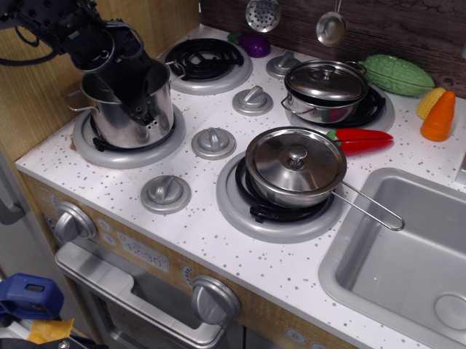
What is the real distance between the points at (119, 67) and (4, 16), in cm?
12.2
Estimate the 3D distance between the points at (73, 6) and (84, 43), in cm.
4.6
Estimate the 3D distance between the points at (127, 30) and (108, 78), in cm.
4.6
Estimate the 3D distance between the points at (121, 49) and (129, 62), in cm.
1.9
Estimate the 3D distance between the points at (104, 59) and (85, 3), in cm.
5.3
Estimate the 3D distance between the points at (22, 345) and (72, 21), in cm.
23.0
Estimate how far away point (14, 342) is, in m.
0.258
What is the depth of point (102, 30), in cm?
37.0
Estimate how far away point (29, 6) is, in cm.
27.1
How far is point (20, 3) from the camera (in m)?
0.262
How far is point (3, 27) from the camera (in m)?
0.276
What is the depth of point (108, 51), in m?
0.363
